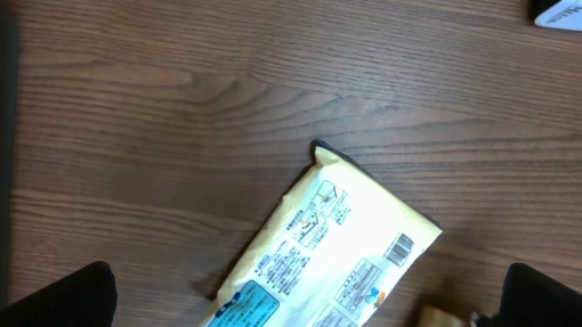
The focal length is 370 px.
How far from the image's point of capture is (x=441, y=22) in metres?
0.33

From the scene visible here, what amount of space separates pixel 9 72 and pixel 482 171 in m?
0.43

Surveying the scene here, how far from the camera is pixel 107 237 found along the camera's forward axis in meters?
0.34

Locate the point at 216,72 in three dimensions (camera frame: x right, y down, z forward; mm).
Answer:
(-66, -81, 329)

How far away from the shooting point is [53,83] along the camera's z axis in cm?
32.7

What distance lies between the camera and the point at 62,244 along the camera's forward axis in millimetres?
342

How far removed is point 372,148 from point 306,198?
0.08 meters

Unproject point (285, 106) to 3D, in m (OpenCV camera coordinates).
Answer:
(-0.004, -0.051, 0.333)

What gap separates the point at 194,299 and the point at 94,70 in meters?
0.23

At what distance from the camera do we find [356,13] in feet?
1.07

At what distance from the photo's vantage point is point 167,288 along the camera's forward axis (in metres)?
0.35

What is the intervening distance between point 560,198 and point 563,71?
0.400 feet

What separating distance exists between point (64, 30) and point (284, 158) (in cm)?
22.2

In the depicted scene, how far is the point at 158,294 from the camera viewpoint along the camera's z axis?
349 mm

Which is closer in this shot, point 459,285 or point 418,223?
point 418,223

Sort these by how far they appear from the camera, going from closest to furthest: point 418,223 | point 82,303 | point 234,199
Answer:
1. point 82,303
2. point 418,223
3. point 234,199

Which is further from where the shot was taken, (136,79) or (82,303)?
(136,79)

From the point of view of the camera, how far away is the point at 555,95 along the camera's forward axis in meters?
0.34

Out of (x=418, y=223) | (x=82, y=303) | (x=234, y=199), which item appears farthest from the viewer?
(x=234, y=199)

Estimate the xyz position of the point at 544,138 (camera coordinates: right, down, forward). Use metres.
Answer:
(0.241, -0.024, 0.342)

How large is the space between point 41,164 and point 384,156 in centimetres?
30.7

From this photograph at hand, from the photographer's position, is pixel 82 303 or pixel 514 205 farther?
pixel 514 205

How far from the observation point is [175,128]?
0.33 meters
